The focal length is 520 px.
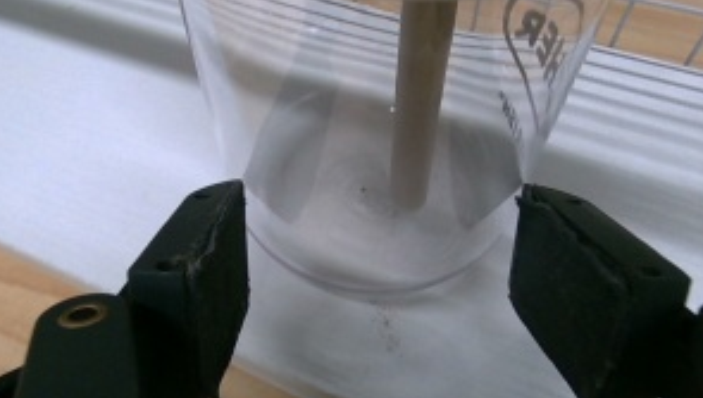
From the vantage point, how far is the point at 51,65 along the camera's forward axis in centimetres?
18.0

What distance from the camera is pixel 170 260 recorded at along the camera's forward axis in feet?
0.231

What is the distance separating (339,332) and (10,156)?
11.5 centimetres

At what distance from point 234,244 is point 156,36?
131 millimetres

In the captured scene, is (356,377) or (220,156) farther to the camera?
(220,156)

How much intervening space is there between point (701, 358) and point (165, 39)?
0.604 feet

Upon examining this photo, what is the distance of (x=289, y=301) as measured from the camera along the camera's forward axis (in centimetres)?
12.5

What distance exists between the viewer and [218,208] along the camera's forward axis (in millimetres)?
86

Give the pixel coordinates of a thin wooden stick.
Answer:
[422,98]

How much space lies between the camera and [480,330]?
0.396 feet

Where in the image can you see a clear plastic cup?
[382,134]

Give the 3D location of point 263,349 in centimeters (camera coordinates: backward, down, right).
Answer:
(-11.8, 3.4, -2.0)

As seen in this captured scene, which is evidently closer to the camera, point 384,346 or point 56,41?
point 384,346

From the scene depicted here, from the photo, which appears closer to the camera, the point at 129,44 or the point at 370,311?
the point at 370,311

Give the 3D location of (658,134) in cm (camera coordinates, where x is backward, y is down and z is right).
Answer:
(-16.2, -2.0, 9.5)

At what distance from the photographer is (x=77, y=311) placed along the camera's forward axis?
0.065 metres

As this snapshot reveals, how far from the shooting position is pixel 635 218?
142 millimetres

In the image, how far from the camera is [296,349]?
11.8 centimetres

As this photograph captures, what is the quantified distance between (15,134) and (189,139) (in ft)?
0.184
